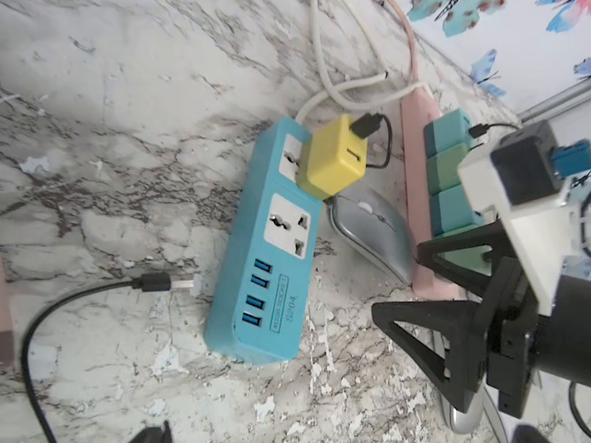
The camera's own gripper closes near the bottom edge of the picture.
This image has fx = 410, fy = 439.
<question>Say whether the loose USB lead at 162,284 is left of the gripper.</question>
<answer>Yes.</answer>
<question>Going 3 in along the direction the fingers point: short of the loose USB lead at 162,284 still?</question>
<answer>Yes.</answer>
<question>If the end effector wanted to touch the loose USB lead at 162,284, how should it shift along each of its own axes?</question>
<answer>Left 3.7 in, down 1.8 in, forward 4.7 in.</answer>
